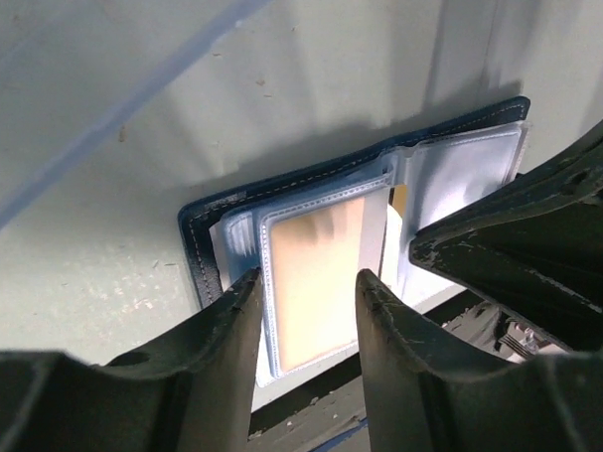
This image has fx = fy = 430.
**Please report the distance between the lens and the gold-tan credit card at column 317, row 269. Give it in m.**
From the lens, the gold-tan credit card at column 317, row 269 is about 0.165m away.

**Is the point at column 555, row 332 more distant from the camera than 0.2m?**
Nope.

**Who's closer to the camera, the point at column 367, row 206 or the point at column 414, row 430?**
In the depth comparison of the point at column 367, row 206 and the point at column 414, row 430, the closer one is the point at column 414, row 430.

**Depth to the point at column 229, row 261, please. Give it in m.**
The distance between the lens and the point at column 229, row 261 is 0.147m.

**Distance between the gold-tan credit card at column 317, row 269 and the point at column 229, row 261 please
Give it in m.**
The actual distance between the gold-tan credit card at column 317, row 269 and the point at column 229, row 261 is close to 0.036m.

